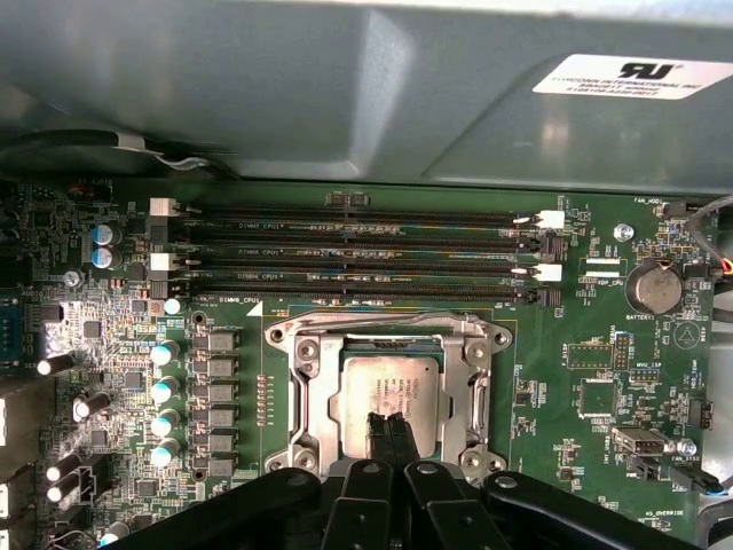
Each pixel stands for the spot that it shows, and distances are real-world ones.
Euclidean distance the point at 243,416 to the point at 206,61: 145 mm
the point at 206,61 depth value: 89 mm
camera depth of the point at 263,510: 94 mm
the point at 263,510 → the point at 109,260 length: 128 mm
